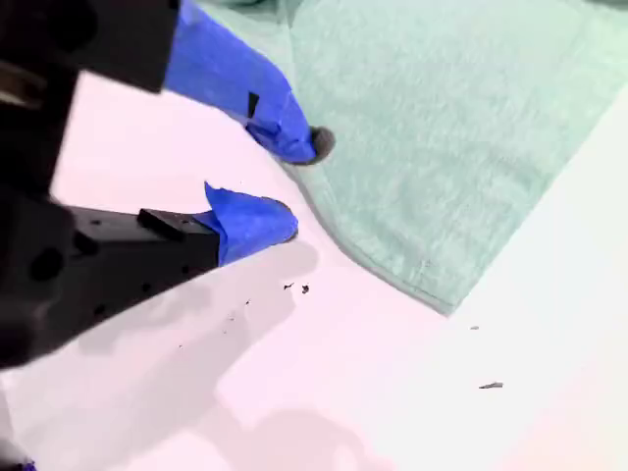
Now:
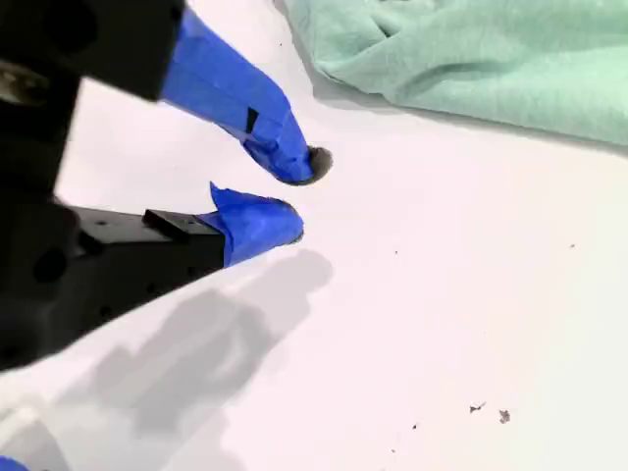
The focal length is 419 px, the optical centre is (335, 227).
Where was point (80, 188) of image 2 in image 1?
out of view
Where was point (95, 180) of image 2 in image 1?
out of view
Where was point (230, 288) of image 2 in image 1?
[101, 203]
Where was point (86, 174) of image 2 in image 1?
out of view
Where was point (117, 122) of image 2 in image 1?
out of view
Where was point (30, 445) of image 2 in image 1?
out of view
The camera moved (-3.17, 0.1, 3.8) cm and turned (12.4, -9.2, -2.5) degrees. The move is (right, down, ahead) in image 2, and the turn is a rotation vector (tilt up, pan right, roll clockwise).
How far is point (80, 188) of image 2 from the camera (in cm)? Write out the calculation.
Match in image 1: out of view, so can't triangulate
Depth: about 21.5 cm
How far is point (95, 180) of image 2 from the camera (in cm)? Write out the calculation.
Match in image 1: out of view, so can't triangulate
Depth: about 21.7 cm
